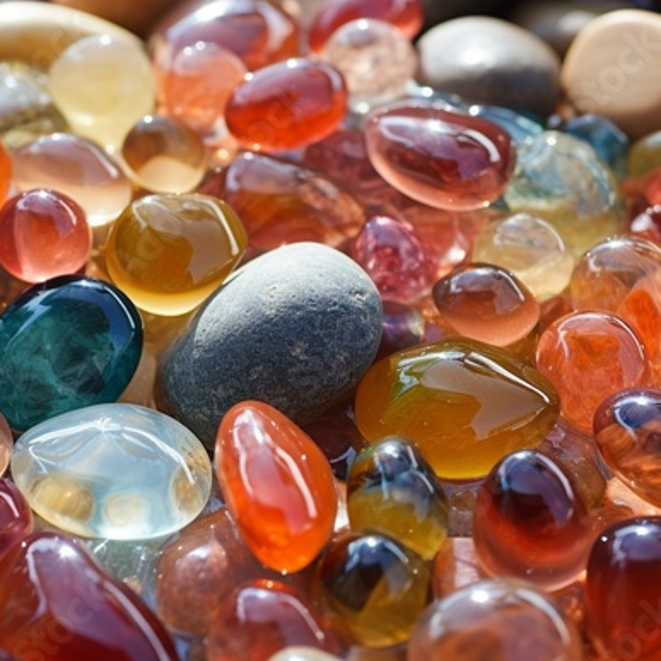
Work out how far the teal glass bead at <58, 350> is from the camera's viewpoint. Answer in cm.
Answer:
19.0 cm
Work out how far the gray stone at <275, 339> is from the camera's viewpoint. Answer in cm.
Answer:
18.7 cm
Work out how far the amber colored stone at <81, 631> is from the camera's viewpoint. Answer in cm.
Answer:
15.9 cm
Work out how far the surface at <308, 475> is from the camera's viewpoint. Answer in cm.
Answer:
17.1 cm
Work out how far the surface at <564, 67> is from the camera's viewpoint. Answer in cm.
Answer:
25.1 cm
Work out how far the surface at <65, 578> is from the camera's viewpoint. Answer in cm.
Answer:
16.3 cm
